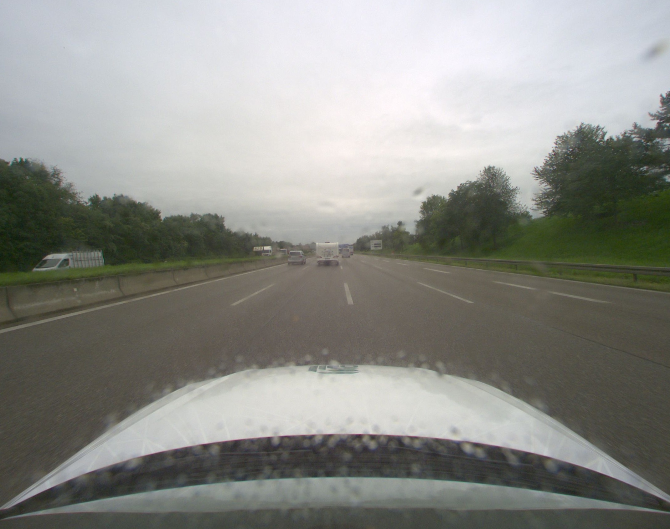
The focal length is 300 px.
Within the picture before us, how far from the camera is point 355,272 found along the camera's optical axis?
22.3 metres

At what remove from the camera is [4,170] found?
35426 millimetres

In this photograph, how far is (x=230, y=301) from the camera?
962 cm

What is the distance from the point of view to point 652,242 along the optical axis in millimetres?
22938

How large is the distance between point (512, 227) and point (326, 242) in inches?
1533

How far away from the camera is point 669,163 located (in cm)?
2314

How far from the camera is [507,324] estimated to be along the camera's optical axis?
6.32m

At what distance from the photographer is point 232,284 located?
14661 mm

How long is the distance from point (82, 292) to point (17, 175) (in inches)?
1673

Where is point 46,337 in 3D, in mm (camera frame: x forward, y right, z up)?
(5591, -5343, -1326)

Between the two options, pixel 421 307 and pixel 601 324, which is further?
pixel 421 307

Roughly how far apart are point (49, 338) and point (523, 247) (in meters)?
44.2

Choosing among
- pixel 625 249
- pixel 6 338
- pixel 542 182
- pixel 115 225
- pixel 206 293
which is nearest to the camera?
pixel 6 338

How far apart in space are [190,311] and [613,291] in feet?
44.7

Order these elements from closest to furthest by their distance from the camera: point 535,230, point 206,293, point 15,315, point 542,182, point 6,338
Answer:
point 6,338 < point 15,315 < point 206,293 < point 542,182 < point 535,230

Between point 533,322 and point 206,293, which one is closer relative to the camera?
point 533,322

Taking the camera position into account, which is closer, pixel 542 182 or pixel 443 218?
pixel 542 182

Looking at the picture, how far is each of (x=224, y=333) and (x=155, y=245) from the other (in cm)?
6659

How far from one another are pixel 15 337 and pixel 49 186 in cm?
5592

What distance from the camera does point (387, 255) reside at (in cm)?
7559

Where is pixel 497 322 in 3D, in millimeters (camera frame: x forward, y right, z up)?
(6426, 3371, -1175)

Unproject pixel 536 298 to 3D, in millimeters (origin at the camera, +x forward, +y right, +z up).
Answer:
(9358, 6079, -1014)

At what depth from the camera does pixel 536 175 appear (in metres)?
36.1
